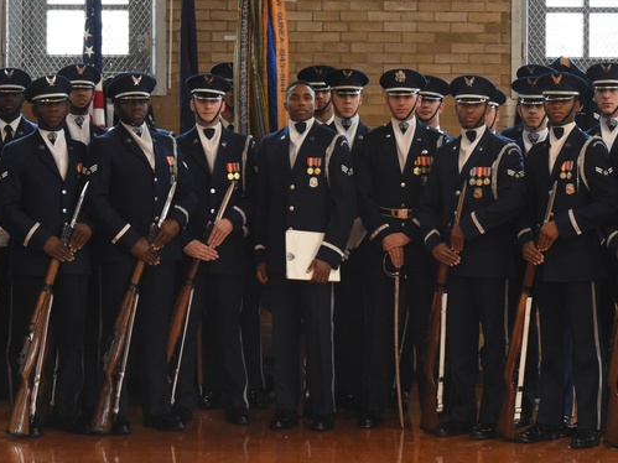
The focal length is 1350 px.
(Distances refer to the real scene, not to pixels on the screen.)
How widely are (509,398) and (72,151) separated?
239 centimetres

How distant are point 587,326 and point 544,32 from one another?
11.0ft

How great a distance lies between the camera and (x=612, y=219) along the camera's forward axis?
616 centimetres

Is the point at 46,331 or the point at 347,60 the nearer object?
the point at 46,331

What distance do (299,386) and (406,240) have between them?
0.92 metres

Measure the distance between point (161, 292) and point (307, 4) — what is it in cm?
296

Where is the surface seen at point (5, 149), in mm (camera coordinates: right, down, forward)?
(-1453, -395, 6508)

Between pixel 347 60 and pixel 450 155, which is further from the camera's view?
pixel 347 60

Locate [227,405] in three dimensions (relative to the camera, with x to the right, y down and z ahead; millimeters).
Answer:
(-411, 877, 6824)

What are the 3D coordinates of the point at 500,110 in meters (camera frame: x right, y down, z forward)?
(1.24, -0.78, 8.68)

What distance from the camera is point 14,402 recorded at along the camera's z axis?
6.37 metres

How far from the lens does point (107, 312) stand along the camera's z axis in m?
6.57

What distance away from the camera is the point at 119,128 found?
6551mm

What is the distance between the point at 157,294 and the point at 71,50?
311cm

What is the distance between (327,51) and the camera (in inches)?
346

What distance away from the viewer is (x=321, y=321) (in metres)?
6.53

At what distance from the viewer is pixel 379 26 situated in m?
8.81

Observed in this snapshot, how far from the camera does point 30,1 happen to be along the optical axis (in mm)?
9068

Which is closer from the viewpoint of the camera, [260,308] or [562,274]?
[562,274]

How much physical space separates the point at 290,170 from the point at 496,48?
2.75 meters

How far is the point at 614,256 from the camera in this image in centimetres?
617
